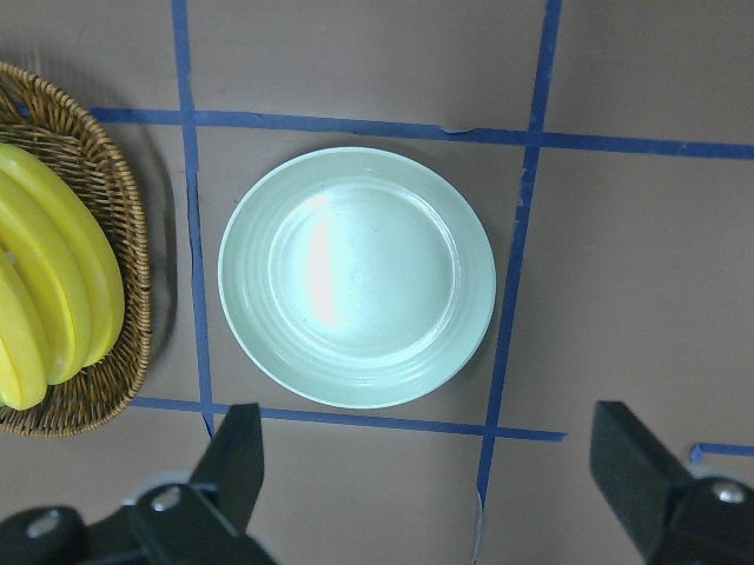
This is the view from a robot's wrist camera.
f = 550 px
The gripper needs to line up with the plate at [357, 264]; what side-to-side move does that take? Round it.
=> 4 cm left
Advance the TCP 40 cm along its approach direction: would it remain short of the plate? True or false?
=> False
